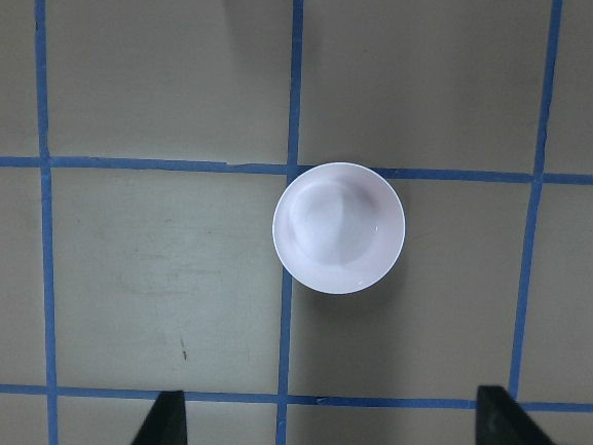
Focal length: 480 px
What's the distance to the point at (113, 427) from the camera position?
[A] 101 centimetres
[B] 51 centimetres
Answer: B
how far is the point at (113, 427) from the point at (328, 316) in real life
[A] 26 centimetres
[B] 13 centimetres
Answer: A
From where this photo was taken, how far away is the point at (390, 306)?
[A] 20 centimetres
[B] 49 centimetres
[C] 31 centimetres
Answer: B
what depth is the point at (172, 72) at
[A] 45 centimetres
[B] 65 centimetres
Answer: A
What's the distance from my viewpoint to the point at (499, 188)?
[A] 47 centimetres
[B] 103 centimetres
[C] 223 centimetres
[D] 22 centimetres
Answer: A
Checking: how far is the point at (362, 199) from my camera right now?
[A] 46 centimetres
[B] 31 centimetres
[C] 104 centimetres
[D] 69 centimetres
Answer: A
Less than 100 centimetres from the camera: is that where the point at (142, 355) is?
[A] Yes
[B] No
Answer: A
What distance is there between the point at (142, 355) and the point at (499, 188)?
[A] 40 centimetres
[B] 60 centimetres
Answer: A
